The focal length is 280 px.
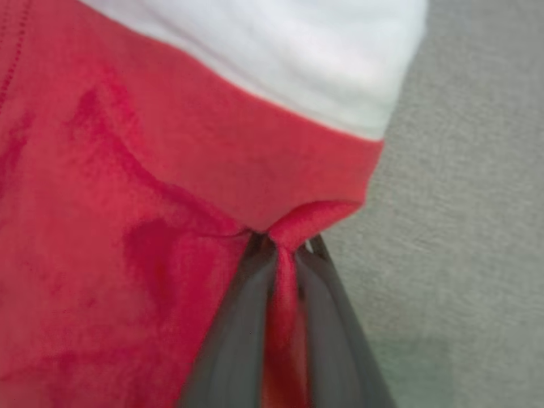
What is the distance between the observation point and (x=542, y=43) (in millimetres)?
144

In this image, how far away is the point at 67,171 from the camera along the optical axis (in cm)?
11.6

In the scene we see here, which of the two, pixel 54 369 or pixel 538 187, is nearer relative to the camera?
pixel 54 369

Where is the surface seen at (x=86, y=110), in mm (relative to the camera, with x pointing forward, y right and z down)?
(120, -79, -40)

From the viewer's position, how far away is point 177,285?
0.355ft

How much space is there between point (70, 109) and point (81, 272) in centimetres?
6.9

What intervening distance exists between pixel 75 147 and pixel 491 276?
188mm

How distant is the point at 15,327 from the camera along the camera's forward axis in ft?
0.332

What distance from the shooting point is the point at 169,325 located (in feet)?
0.345

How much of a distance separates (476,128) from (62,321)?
0.198 m

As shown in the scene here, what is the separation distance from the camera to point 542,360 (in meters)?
0.111

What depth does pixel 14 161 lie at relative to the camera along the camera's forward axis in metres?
0.115

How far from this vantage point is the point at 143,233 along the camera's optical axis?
11.2 cm

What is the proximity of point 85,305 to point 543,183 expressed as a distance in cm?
21.1

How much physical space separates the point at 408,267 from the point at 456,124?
0.246 feet

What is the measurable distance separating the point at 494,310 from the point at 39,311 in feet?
0.604

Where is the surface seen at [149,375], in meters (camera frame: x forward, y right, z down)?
(0.098, -0.042, 0.060)

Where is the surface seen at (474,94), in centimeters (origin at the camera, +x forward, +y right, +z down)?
(13.3, 10.4, -5.6)

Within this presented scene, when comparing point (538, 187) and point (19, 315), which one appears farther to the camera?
point (538, 187)

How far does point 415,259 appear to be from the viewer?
0.115 meters
